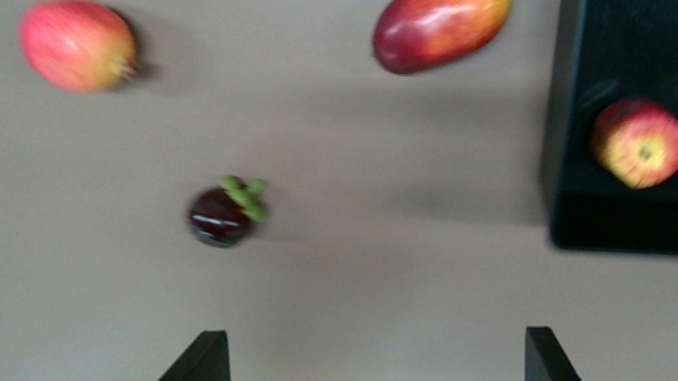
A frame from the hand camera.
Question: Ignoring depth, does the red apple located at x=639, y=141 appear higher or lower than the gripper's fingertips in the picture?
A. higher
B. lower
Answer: A.

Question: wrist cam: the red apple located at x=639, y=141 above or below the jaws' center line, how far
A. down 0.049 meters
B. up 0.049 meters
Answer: B.

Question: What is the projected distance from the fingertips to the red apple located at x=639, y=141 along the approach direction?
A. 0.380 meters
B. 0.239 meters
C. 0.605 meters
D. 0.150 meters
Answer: B.

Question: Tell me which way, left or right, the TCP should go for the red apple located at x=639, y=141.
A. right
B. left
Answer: A.

